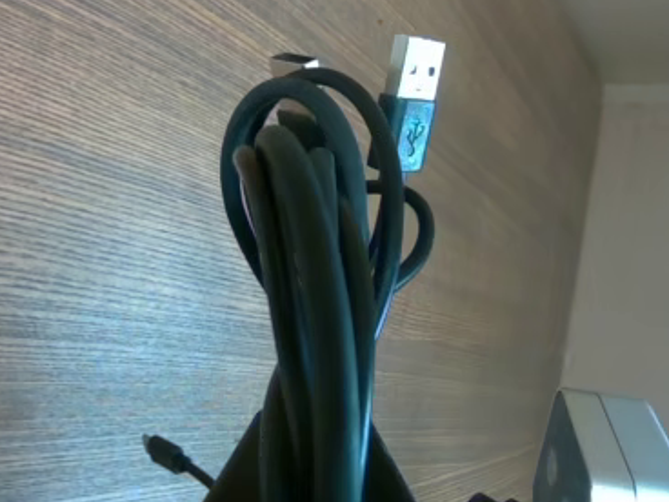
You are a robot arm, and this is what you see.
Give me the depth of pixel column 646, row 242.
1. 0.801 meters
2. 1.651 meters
1. 0.801 meters
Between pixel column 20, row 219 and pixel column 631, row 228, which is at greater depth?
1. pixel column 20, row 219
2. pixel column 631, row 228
2. pixel column 631, row 228
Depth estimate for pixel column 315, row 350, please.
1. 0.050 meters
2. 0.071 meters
2. 0.071 meters
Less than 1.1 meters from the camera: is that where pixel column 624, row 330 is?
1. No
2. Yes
2. Yes
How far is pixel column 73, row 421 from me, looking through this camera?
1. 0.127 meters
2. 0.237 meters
2. 0.237 meters
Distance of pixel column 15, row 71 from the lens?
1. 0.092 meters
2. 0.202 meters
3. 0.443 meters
2. 0.202 meters
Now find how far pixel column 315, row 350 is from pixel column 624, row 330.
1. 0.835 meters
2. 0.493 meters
1. 0.835 meters
